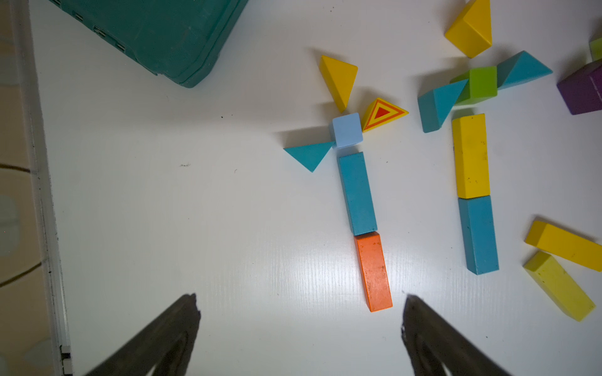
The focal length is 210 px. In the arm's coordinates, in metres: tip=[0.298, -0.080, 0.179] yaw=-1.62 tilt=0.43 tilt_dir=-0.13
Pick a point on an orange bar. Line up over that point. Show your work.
Orange bar: at (368, 246)
Where the gripper would land: (296, 224)
Offset right in the image: about 0.087 m
Offset up in the image: about -0.024 m
Image right, in the arm's axes = (cos(yaw), sin(yaw)) = (cos(-1.62), sin(-1.62)) = (-0.049, -0.999)
Image up, in the arm's axes = (-sin(yaw), cos(yaw)) = (0.999, -0.049)
Move = offset right * image right + offset up * image up = 0.087 * (-0.049, -0.999) + (-0.024) * (0.999, -0.049) = (-0.028, -0.086) m
Target = tip + move = (0.298, -0.080) + (-0.028, -0.086) = (0.270, -0.166) m
Length of the move = sqrt((-0.028)^2 + (-0.086)^2) = 0.090 m
Lined up before moving (within 0.02 m)? 0.090 >= 0.02, so no
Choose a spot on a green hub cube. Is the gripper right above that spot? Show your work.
Green hub cube: at (479, 90)
Where the gripper would land: (296, 224)
Offset right in the image: about 0.198 m
Offset up in the image: about 0.141 m
Image right, in the arm's axes = (cos(yaw), sin(yaw)) = (cos(-1.62), sin(-1.62)) = (-0.049, -0.999)
Image up, in the arm's axes = (-sin(yaw), cos(yaw)) = (0.999, -0.049)
Move = offset right * image right + offset up * image up = 0.198 * (-0.049, -0.999) + 0.141 * (0.999, -0.049) = (0.131, -0.205) m
Target = tip + move = (0.298, -0.080) + (0.131, -0.205) = (0.429, -0.285) m
Length of the move = sqrt(0.131^2 + (-0.205)^2) = 0.243 m
Lined up (within 0.02 m)? 0.243 >= 0.02, so no
